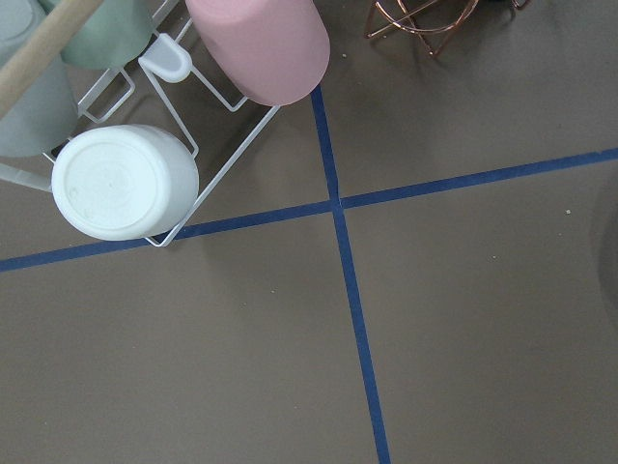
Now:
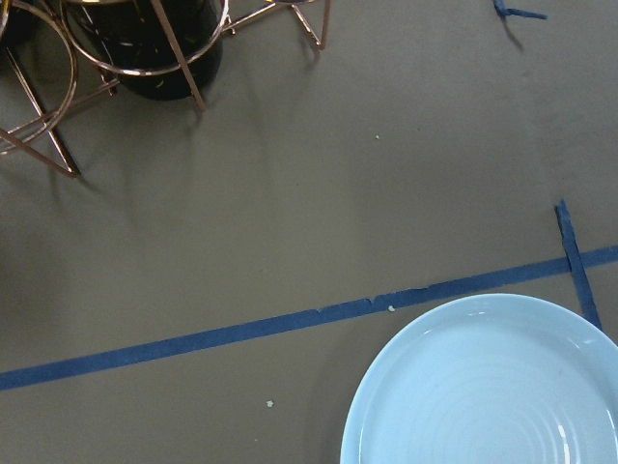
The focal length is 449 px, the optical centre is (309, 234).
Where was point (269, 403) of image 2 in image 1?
[568, 211]
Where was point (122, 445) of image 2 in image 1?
[475, 234]
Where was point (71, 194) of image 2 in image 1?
[429, 70]
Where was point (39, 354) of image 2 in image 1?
[417, 176]
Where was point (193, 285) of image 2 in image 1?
[514, 133]
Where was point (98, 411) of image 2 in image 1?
[458, 213]
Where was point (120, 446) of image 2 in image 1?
[473, 235]
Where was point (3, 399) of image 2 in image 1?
[397, 204]
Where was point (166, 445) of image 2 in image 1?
[503, 235]
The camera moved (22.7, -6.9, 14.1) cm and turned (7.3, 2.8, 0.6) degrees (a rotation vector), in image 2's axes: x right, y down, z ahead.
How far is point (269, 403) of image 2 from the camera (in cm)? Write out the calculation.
Match in image 1: (568, 211)
Lens distortion: small
Without the rotation = (568, 211) rotated by (-7.3, -2.8, -0.6) degrees = (540, 266)
Shift in x = 540 - 269 = 271 px
Pixels from centre = 540 - 309 = 231 px
Depth = (focal length · move right - pixels from centre · move ahead) / shift = (449 · 22.7 - 231 · 14.1) / 271 = (10192.3 - 3257.1) / 271 = 6935.2 / 271 = 25.6 cm
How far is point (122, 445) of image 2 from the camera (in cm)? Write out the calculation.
Match in image 1: (475, 234)
Lens distortion: small
Without the rotation = (475, 234) rotated by (-7.3, -2.8, -0.6) degrees = (452, 289)
Shift in x = 452 - 122 = 330 px
Pixels from centre = 452 - 309 = 143 px
Depth = (focal length · move right - pixels from centre · move ahead) / shift = (449 · 22.7 - 143 · 14.1) / 330 = (10192.3 - 2016.3) / 330 = 8176 / 330 = 24.8 cm
